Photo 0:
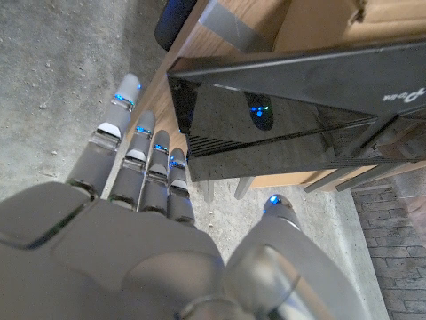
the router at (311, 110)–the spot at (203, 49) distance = 4.1 inches
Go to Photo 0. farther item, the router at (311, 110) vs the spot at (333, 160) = The spot at (333, 160)
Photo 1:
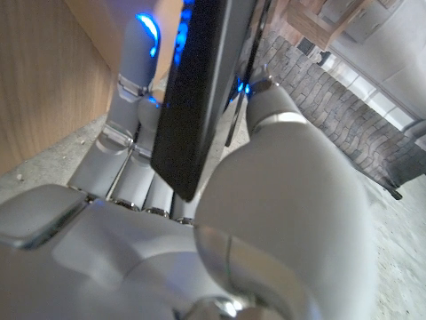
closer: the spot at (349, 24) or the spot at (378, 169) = The spot at (349, 24)
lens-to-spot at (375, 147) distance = 29.1 inches
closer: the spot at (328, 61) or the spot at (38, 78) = The spot at (38, 78)
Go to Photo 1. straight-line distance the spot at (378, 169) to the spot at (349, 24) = 18.3 inches
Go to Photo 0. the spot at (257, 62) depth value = 4.1 inches
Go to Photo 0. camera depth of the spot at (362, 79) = 4.6 inches
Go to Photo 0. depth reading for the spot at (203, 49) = 6.9 inches
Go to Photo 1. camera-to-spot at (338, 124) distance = 28.1 inches
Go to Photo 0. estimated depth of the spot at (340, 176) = 10.9 inches
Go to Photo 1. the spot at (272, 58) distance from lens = 26.2 inches
